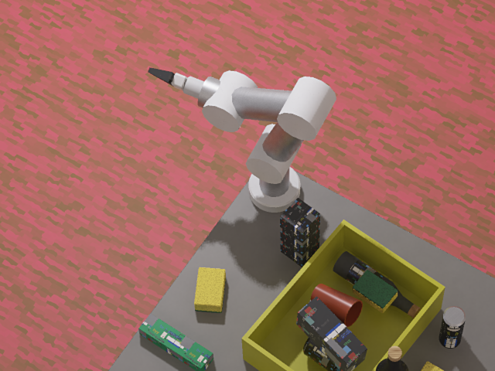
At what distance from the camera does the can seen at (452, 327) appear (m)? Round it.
3.7
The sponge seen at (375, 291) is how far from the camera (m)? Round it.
3.8
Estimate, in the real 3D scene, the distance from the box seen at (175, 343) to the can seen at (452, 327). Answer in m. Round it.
0.7
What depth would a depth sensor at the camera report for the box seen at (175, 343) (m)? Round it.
3.8
